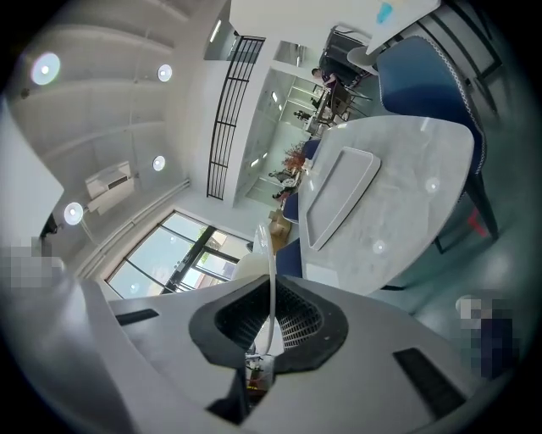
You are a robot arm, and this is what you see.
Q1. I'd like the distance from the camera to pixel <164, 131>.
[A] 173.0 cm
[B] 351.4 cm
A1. [B]

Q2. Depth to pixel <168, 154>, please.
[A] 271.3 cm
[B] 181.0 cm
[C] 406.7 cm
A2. [C]

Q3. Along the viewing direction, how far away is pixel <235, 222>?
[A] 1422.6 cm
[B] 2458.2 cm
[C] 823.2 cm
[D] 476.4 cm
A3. [D]

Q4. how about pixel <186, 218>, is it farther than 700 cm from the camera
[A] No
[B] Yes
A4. [A]

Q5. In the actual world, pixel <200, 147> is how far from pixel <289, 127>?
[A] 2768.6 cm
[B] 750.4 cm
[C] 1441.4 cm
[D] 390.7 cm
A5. [D]

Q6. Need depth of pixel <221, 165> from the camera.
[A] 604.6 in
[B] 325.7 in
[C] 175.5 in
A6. [C]

